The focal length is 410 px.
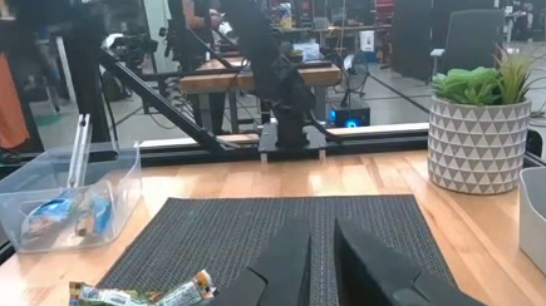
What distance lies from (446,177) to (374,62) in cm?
403.2

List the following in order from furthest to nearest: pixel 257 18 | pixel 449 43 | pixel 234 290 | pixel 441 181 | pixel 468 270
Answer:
pixel 449 43 → pixel 257 18 → pixel 441 181 → pixel 468 270 → pixel 234 290

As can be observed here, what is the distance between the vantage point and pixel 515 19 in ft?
13.56

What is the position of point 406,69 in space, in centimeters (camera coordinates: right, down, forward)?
(140.9, -88.0, 429.1)

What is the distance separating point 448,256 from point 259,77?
0.42 m

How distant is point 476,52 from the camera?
11.305ft

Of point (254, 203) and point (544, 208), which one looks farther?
point (254, 203)

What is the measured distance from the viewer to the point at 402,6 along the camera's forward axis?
13.779ft

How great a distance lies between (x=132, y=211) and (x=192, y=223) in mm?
108

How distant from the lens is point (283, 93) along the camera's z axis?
709 millimetres

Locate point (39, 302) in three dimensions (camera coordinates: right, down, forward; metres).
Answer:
(-0.230, 0.148, 0.400)

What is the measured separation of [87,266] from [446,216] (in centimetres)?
43.3

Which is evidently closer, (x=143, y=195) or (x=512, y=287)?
(x=512, y=287)

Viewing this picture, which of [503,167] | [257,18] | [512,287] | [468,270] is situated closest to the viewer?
[512,287]

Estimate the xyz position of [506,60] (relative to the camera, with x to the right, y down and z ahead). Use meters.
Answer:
(0.305, -0.120, 0.522)

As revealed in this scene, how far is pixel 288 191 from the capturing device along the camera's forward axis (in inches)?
24.30

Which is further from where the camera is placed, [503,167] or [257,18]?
[257,18]

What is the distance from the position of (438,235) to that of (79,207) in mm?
423

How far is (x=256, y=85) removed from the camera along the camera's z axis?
70.9cm

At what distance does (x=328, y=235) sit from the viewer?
1.582 feet

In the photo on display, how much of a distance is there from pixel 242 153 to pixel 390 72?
3914 mm

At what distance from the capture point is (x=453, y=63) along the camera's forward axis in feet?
11.45

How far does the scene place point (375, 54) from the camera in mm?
4365
